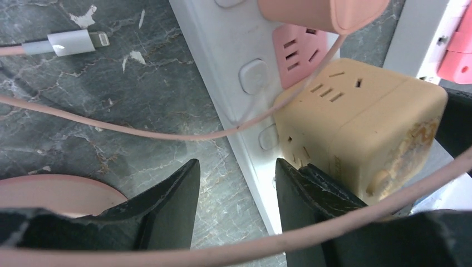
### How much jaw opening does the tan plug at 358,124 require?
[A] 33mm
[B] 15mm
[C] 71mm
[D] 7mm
[C]

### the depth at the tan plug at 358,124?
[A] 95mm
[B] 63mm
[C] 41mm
[A]

